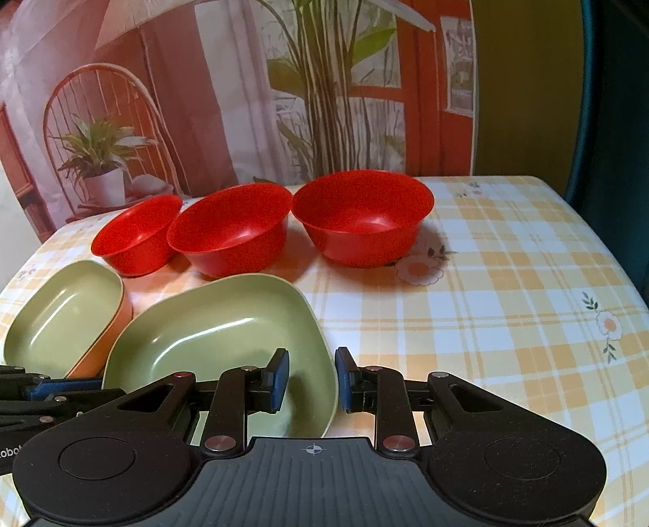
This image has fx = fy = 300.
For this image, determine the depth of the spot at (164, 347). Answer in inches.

Around 7.8 in.

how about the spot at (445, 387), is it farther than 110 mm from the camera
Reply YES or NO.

NO

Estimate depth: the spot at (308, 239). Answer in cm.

The spot at (308, 239) sits about 30.1 cm away.

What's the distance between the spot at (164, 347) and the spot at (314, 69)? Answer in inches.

About 16.1 in, straight-line.

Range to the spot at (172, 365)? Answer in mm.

Depth: 188 mm.

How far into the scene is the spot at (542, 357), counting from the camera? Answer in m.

Maybe 0.161 m.

